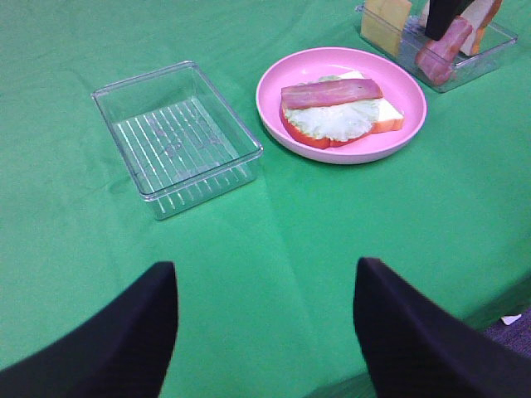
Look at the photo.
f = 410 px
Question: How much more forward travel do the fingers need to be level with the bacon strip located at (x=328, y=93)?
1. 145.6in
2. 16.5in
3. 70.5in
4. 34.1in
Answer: 2

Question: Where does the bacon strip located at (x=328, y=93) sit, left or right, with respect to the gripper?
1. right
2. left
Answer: 1

